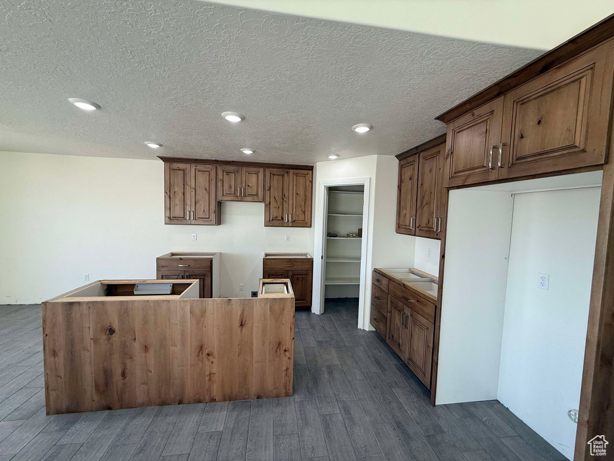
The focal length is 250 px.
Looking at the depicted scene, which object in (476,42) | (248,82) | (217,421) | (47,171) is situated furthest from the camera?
(47,171)

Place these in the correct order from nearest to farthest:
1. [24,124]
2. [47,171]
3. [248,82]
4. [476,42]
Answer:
[476,42] < [248,82] < [24,124] < [47,171]

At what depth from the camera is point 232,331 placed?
2082 millimetres

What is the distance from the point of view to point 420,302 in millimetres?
2322

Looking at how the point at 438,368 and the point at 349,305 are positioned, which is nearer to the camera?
the point at 438,368

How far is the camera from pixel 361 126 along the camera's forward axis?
2.23m

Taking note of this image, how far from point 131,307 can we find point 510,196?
10.6ft

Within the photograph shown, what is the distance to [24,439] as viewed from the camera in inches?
65.8

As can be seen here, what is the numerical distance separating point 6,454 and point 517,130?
12.1 ft

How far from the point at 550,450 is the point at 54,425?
3509mm

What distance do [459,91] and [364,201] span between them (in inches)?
76.6

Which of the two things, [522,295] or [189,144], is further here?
[189,144]

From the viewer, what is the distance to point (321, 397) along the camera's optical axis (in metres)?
2.17

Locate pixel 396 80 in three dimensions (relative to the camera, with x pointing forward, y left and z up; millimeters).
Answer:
(1464, -526, 884)

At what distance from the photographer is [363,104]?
179 cm

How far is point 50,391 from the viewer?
6.19ft

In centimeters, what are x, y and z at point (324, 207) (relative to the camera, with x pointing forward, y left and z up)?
(381, -27, 35)

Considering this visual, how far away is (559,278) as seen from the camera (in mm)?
1740

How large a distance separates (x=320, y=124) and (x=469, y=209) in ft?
4.80

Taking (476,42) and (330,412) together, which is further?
(330,412)

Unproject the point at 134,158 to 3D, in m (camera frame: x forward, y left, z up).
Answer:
(3.96, 2.76, 1.16)

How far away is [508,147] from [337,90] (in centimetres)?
109

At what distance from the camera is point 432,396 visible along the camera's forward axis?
83.3 inches
